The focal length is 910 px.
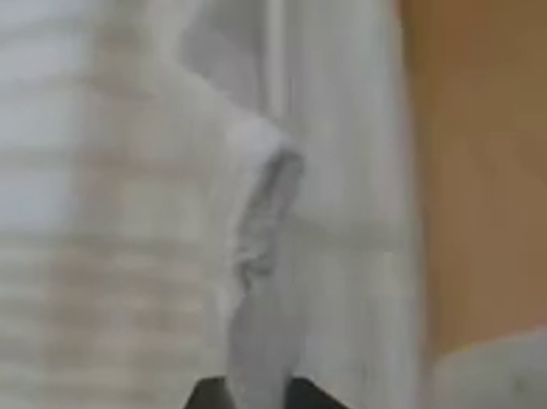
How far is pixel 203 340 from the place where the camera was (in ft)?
0.522

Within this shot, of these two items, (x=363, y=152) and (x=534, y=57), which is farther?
(x=534, y=57)

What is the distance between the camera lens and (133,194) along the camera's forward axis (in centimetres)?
18.7

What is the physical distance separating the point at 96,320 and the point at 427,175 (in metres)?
0.075

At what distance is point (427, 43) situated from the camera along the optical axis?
22.2 centimetres

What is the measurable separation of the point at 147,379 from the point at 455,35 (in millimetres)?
118

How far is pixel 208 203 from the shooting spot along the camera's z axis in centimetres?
17.8

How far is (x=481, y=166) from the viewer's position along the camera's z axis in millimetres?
195

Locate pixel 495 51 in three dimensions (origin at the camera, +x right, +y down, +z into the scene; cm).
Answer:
(5.0, -3.5, 22.0)

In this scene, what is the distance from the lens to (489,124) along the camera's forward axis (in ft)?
0.667

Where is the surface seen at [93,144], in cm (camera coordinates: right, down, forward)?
(-4.0, -1.3, 19.8)

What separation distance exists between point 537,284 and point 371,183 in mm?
36

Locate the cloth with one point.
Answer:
[262,362]

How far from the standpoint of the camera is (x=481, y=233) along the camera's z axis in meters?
0.182

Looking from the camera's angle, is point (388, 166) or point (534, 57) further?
point (534, 57)

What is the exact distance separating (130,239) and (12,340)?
3.1 cm

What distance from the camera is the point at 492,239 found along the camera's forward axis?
0.595ft
